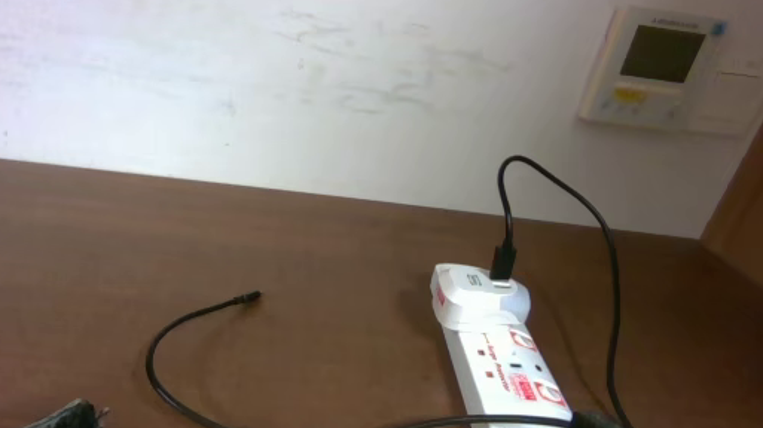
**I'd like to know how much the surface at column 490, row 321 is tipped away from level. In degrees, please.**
77 deg.

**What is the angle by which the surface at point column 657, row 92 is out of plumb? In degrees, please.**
1 deg.

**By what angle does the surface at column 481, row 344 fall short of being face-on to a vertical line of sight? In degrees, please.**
9 deg.

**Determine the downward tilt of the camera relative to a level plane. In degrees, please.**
24 deg.

